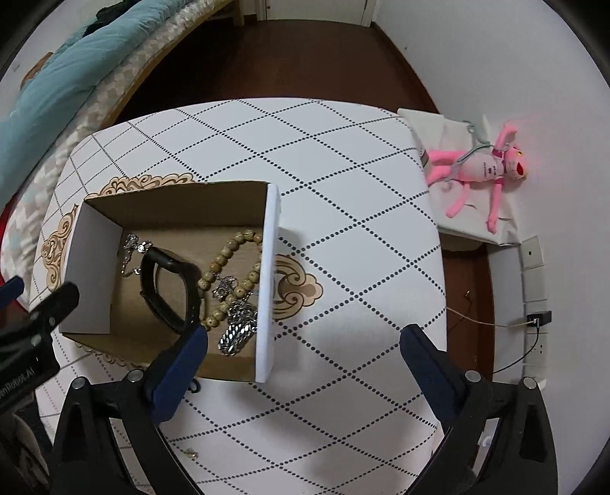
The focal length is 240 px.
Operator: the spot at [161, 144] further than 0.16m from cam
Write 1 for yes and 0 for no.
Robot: 1
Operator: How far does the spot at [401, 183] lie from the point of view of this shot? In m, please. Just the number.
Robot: 0.23
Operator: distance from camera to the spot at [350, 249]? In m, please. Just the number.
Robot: 0.21
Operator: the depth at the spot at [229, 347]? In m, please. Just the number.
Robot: 0.18
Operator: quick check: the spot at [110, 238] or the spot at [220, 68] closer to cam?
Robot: spot at [110, 238]
